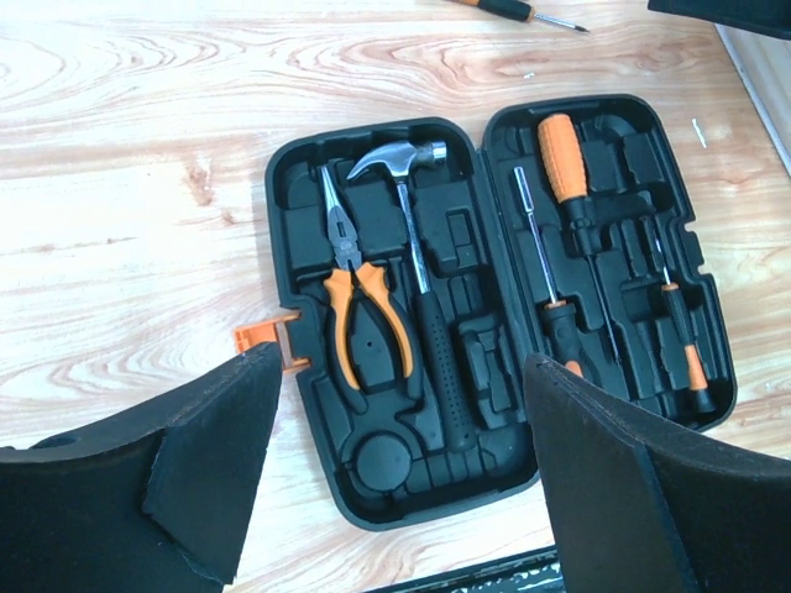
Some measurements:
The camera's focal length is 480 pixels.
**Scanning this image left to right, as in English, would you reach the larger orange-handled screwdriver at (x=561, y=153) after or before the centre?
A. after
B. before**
A

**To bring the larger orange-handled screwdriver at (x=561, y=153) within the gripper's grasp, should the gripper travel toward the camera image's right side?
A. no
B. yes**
B

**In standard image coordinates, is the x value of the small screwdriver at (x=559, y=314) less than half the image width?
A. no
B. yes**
A

